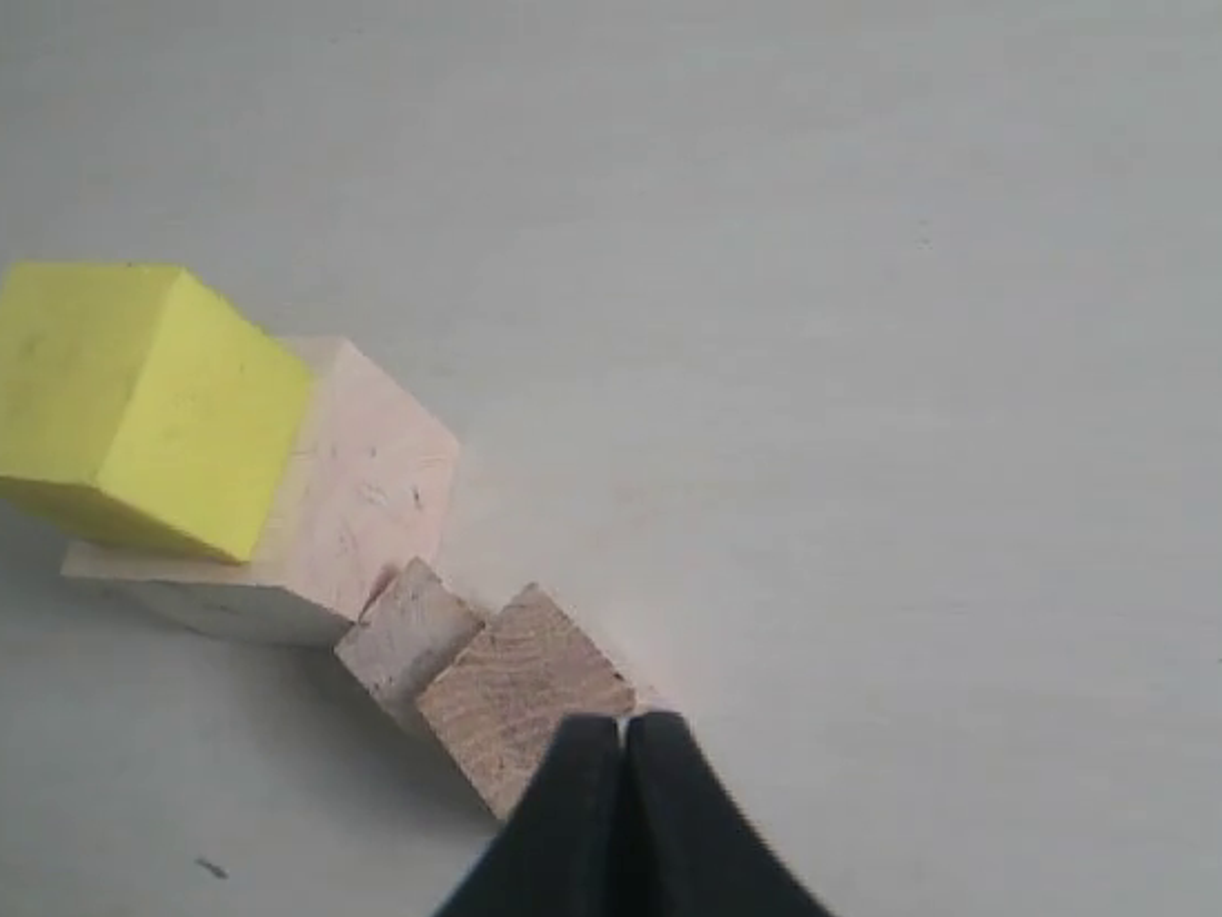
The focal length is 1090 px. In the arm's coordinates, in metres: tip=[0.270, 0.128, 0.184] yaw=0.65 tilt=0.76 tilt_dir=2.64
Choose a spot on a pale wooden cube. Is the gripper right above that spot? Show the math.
Pale wooden cube: pixel (412, 633)
Going straight down, the gripper lands at: (860, 841)
Offset right in the picture: about -0.122 m
Offset up in the picture: about 0.056 m
Picture right, in the arm's axes = (cos(yaw), sin(yaw)) = (cos(0.65), sin(0.65)) = (0.796, 0.605)
Picture up, in the arm's axes = (-sin(yaw), cos(yaw)) = (-0.605, 0.796)
Move = offset right * picture right + offset up * picture up = -0.122 * (0.796, 0.605) + 0.056 * (-0.605, 0.796) = (-0.131, -0.029) m
Target = tip + move = (0.270, 0.128) + (-0.131, -0.029) = (0.139, 0.099) m
Length of the move = sqrt((-0.131)^2 + (-0.029)^2) = 0.134 m
Lined up (within 0.02 m)? 0.134 >= 0.02, so no
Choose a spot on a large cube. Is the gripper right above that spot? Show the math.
Large cube: pixel (119, 406)
Going straight down, the gripper lands at: (860, 841)
Offset right in the picture: about -0.154 m
Offset up in the picture: about 0.095 m
Picture right, in the arm's axes = (cos(yaw), sin(yaw)) = (cos(0.65), sin(0.65)) = (0.796, 0.605)
Picture up, in the arm's axes = (-sin(yaw), cos(yaw)) = (-0.605, 0.796)
Move = offset right * picture right + offset up * picture up = -0.154 * (0.796, 0.605) + 0.095 * (-0.605, 0.796) = (-0.180, -0.018) m
Target = tip + move = (0.270, 0.128) + (-0.180, -0.018) = (0.090, 0.110) m
Length of the move = sqrt((-0.180)^2 + (-0.018)^2) = 0.181 m
Lined up (within 0.02 m)? 0.181 >= 0.02, so no
